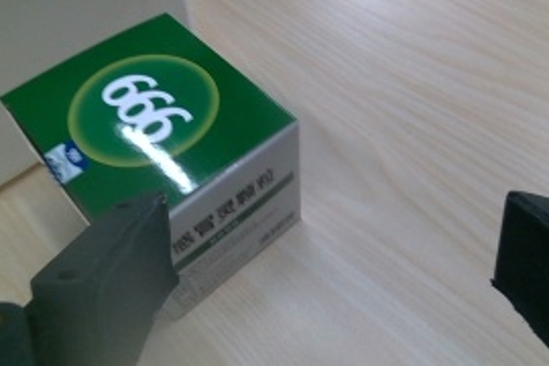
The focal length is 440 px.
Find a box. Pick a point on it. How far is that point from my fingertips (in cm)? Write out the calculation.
Where the fingertips would meet: pixel (329, 212), depth ~ 11.2 cm
Box: pixel (143, 118), depth ~ 15.5 cm
Forward = object depth - fingertip depth = 15.5 - 11.2 = 4.3 cm
Right of the fingertips ~ -6.2 cm
Down from the fingertips ~ -3.0 cm
Straight-line distance = sqrt(forward**2 + right**2 + down**2) = sqrt(4.3**2 + (-6.2)**2 + (-3.0)**2) = 8.1 cm
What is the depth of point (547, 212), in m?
0.083
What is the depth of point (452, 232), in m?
0.213
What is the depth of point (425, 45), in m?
0.282
